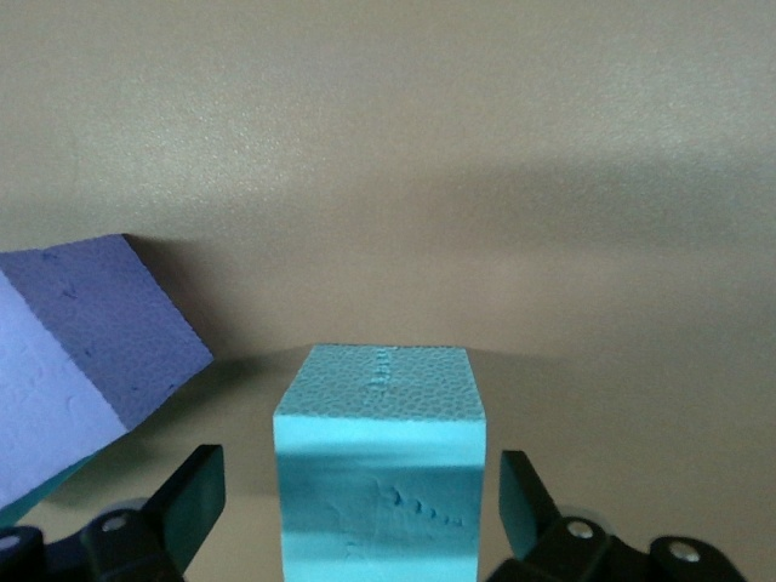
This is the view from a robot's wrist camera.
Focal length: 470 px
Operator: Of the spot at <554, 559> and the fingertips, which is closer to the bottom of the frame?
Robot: The spot at <554, 559>.
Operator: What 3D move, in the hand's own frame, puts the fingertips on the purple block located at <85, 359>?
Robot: Left by 7.5cm, up by 4.7cm, back by 3.1cm.
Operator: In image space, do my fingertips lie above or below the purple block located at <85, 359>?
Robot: Below.
